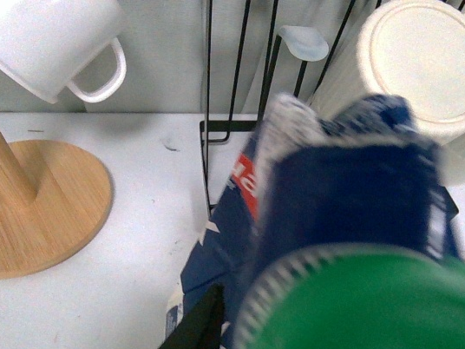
Hey, is the green cap at pixel x=380, y=339 within 1.8 centimeters of your fingertips right now? No
Using the camera on the wrist, should the hand be nudged up or down to point right at the small white mug at pixel x=51, y=38? Up
Before grasping the small white mug at pixel x=51, y=38, does the gripper need to go left? Yes
How far must I push the gripper forward so the fingertips line up with the small white mug at pixel x=51, y=38? Roughly is fine. 11 centimeters
